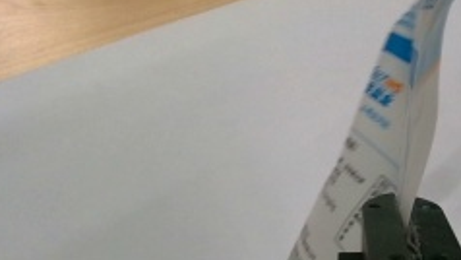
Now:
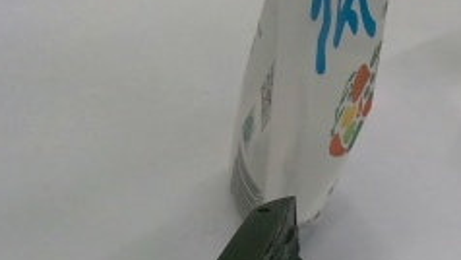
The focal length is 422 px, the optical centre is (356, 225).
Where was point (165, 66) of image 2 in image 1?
out of view
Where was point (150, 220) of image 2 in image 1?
out of view
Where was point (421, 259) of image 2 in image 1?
out of view
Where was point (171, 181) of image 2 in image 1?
out of view
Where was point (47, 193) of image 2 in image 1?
out of view
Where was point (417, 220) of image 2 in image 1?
out of view
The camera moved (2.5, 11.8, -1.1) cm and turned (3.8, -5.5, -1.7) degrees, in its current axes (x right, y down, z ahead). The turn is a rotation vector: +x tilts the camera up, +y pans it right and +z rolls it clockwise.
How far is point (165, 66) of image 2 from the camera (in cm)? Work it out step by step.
Match in image 1: out of view, so can't triangulate
Depth by eye ≈ 22.0 cm
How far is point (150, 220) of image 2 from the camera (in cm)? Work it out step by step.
Match in image 1: out of view, so can't triangulate
Depth by eye ≈ 17.4 cm
